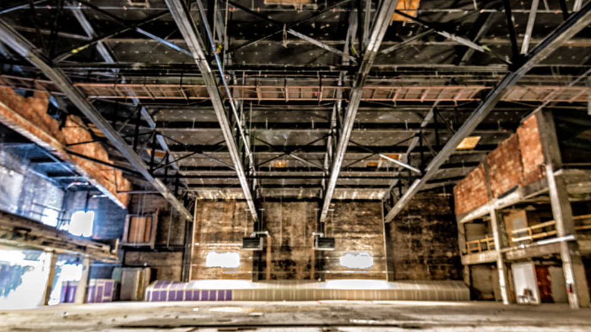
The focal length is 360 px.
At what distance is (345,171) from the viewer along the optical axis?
16871mm

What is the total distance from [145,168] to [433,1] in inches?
395

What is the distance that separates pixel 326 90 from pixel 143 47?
5.05 meters

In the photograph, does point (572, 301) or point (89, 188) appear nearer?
point (572, 301)

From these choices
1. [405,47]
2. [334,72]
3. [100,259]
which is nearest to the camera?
[334,72]

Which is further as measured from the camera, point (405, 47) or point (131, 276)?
point (131, 276)

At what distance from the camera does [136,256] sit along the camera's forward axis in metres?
19.8

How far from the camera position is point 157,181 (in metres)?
13.8

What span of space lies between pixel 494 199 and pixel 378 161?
5.38 metres

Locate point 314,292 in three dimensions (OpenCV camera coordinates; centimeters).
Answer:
(98, 653, 1879)

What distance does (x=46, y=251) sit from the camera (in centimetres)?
1308

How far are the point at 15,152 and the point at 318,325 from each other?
1518 centimetres

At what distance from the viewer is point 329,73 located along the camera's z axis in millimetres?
7847

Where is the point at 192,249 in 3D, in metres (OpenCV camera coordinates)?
(-5.82, 4.64, 20.17)

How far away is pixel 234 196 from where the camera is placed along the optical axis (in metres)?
20.6

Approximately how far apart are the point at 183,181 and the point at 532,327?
16.7 metres

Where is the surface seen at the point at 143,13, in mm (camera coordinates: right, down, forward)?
(-3553, -3562, 8180)

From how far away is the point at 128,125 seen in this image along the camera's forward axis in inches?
495

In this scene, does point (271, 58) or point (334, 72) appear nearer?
point (334, 72)

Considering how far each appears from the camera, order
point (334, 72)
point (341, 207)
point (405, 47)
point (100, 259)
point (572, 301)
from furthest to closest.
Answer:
1. point (341, 207)
2. point (100, 259)
3. point (572, 301)
4. point (405, 47)
5. point (334, 72)

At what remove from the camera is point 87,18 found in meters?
8.24

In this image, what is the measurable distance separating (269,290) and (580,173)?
14.0 metres

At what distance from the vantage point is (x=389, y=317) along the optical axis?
660 centimetres
